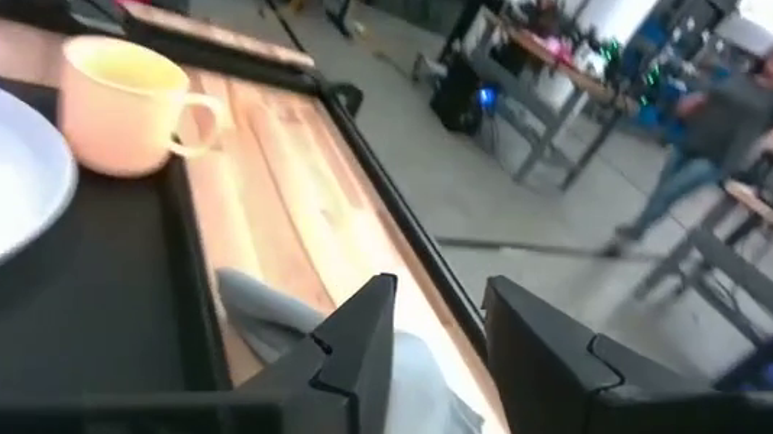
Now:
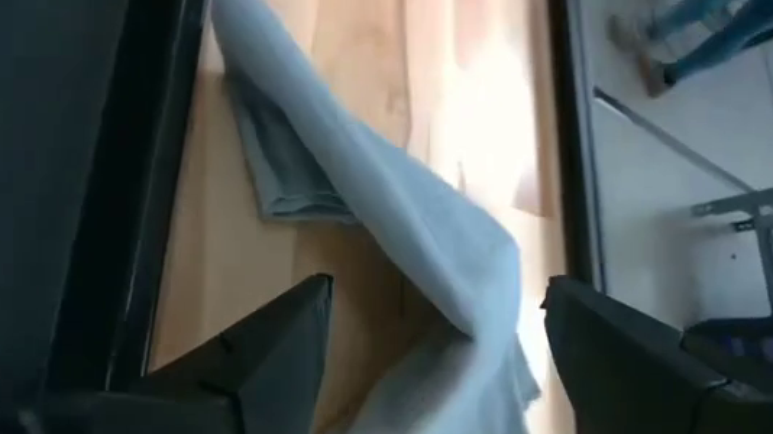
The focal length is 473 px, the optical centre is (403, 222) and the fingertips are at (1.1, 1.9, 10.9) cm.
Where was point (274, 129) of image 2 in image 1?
[266, 327]
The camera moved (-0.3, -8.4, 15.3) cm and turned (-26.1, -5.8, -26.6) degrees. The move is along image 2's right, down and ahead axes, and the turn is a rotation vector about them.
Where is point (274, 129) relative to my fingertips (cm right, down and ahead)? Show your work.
In image 1: (266, 327)
Lens distortion: small
With the camera's turn undone = (266, 327) rotated by (26.1, 5.8, 26.6) degrees = (330, 53)
Disparity in y = 53 − 129 = -76 px
Pixels from centre = 53 − 222 = -169 px
Depth = (focal length × move down − pixels from centre × move ahead) ÷ disparity = (473 × (-8.4) − (-169) × 15.3) ÷ (-76) = (-3973.2 − (-2585.7)) ÷ (-76) = -1387.5 ÷ (-76) = 18.3 cm
Right of the camera = (x − centre x) × depth ÷ focal length = (274 − 403) × 18.3 ÷ 473 = -5.0 cm
Down from the camera = (y − centre y) × depth ÷ focal length = (129 − 222) × 18.3 ÷ 473 = -3.6 cm
Offset = (right, down, depth) − fingertips = (-5.0, -3.6, 18.3) − (1.1, 1.9, 10.9) = (-6.1, -5.5, 7.4) cm
Between the fingers? no
